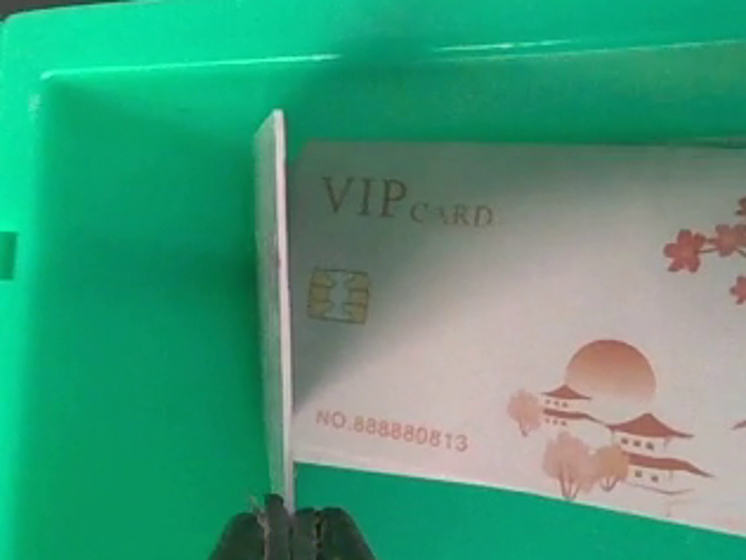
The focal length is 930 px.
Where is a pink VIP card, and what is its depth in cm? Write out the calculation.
Pixel: (574, 324)
Endpoints: (551, 497), (571, 148)
Apparent span = sqrt((571 - 551)^2 + (497 - 148)^2) = 350 px
Physical span: about 5.3 cm
Distance from the camera = focal length * physical span / apparent span = 930 * 5.3 / 350 = 14.1 cm
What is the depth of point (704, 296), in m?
0.13
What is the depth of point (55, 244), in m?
0.13
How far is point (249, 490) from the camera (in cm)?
17.6
